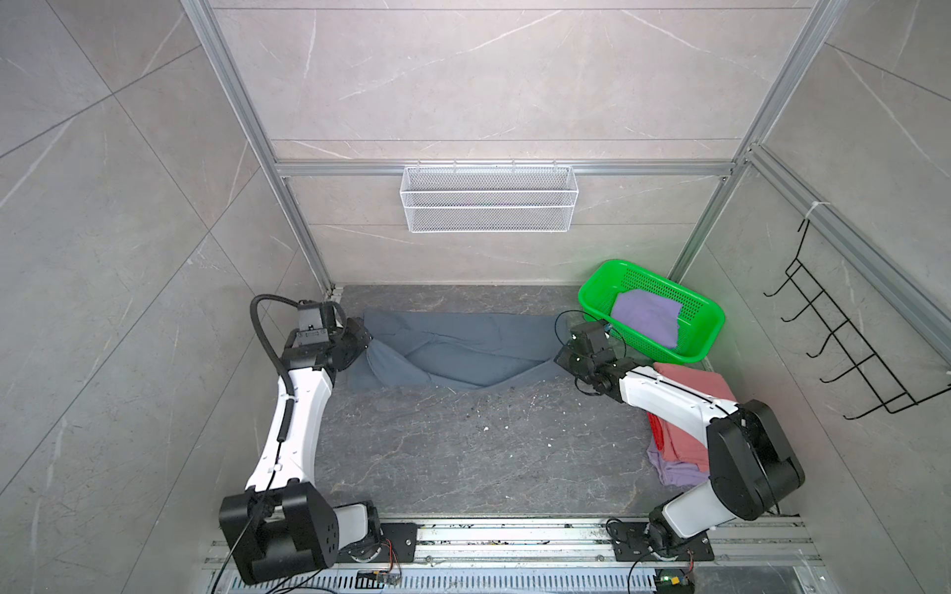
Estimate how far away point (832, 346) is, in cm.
71.0
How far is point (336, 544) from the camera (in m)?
0.457
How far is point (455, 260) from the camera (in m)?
1.183
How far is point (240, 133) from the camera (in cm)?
83.8
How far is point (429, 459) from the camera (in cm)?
86.4
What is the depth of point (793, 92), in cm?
78.6
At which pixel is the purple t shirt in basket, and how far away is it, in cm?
(654, 319), 110.7 cm
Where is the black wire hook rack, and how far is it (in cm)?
(891, 398), 59.2 cm
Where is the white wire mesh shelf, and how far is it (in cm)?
(429, 205), 95.2 cm
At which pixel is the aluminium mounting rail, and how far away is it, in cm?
(791, 541), 76.6 cm
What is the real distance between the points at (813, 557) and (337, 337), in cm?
106.3
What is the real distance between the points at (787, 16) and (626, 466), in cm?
99.7
